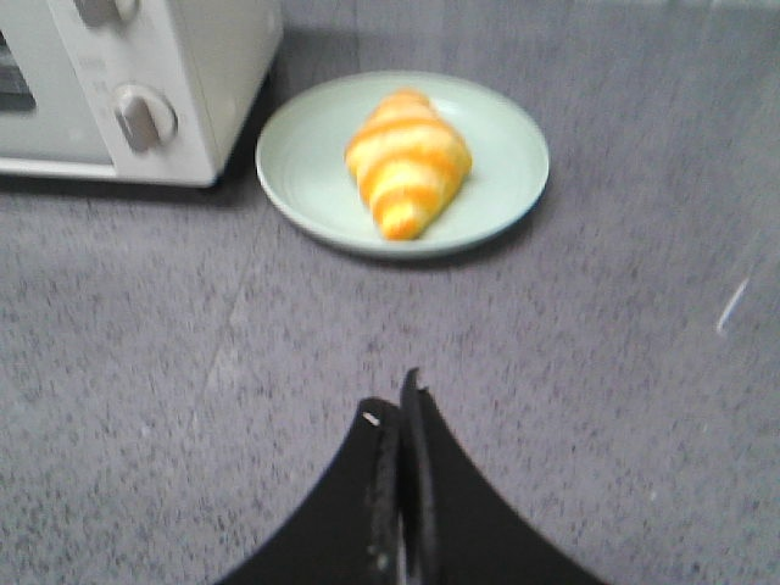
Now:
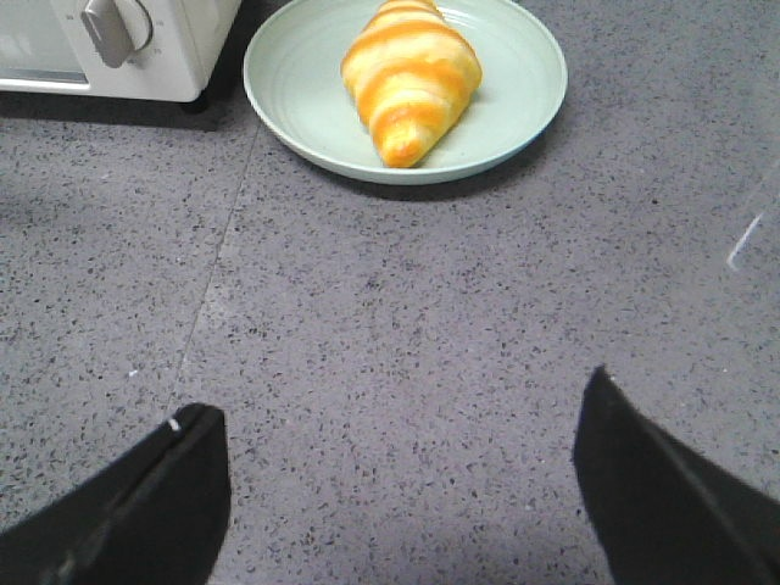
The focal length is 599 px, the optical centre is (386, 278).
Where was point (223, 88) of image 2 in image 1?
[237, 169]
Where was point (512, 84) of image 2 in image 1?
[500, 168]
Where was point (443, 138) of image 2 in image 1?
[437, 215]
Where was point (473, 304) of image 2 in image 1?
[467, 365]
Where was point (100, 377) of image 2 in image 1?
[114, 434]
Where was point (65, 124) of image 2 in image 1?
[89, 204]
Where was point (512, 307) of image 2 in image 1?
[504, 368]
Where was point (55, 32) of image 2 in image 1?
[90, 122]
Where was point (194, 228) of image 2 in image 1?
[206, 296]
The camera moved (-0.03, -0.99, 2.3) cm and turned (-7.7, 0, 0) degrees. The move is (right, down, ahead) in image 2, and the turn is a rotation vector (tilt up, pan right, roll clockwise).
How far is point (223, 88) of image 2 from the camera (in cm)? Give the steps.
Match in image 1: (237, 169)
Lens distortion: small
Without the rotation = (237, 169) rotated by (7.7, 0, 0) degrees = (232, 83)
Disparity in x = 232 - 223 = 9 px, too small to triangulate
Depth ~ 39.8 cm
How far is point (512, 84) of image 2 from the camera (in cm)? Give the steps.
Match in image 1: (500, 168)
Lens distortion: small
Without the rotation = (500, 168) rotated by (7.7, 0, 0) degrees = (504, 82)
Disparity in x = 504 - 512 = -8 px, too small to triangulate
Depth ~ 38.8 cm
